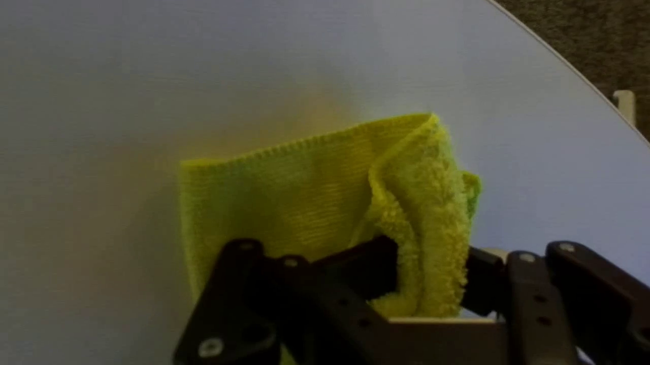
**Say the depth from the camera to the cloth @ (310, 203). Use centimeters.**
Approximately 14.2 centimeters.

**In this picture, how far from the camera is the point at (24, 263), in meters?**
Approximately 0.124 meters.

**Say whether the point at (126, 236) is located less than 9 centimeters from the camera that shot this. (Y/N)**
N.

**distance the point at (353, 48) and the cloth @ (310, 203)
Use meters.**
Approximately 0.061 meters.

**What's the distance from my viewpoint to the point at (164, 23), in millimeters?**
Approximately 123 millimeters.

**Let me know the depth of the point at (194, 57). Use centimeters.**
Approximately 12.8 centimeters.

